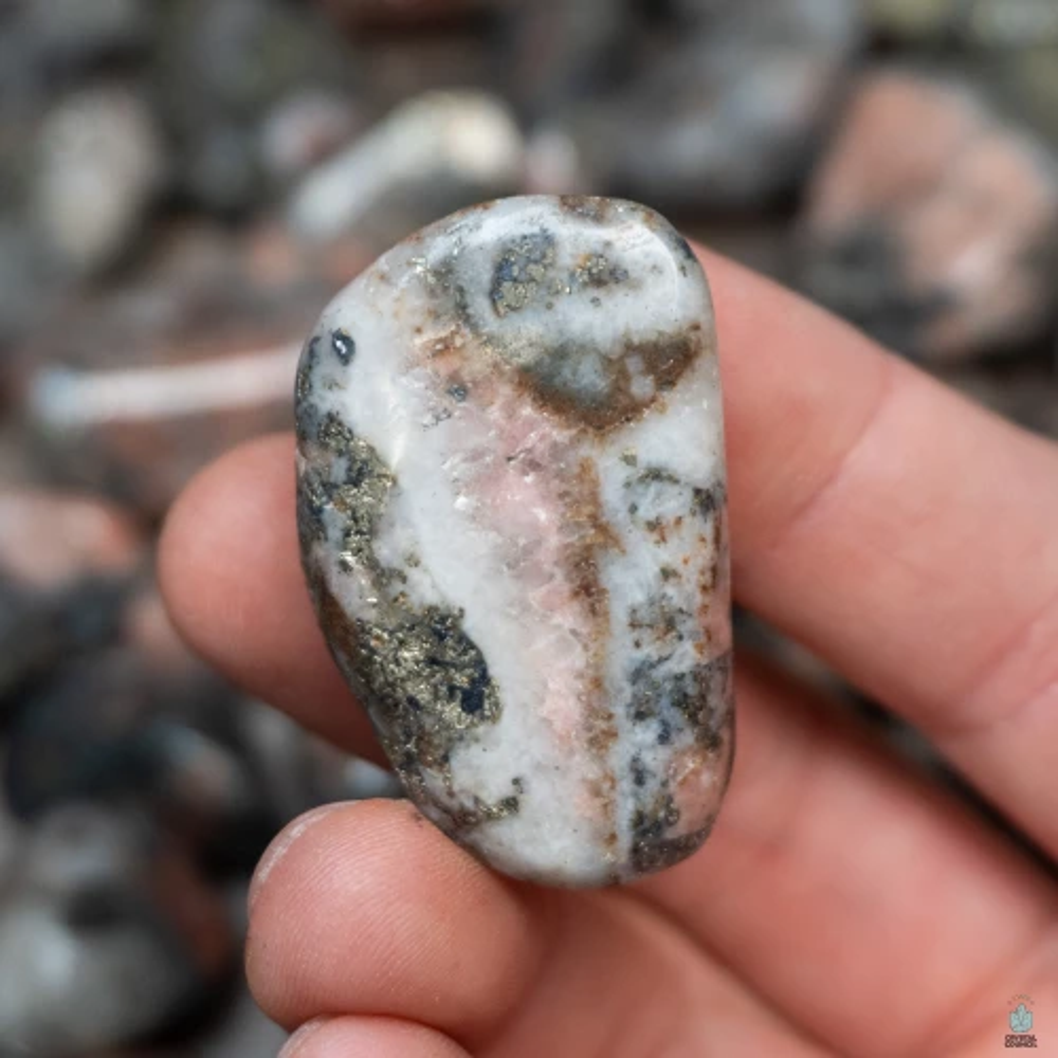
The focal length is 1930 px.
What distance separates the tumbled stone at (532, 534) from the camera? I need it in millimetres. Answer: 115 mm
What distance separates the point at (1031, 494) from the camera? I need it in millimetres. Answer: 133 mm
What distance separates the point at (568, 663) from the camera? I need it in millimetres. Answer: 115 mm
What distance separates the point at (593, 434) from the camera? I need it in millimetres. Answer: 115 mm
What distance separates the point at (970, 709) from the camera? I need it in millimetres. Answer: 135 mm
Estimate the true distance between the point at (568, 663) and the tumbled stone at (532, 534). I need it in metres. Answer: 0.008 m
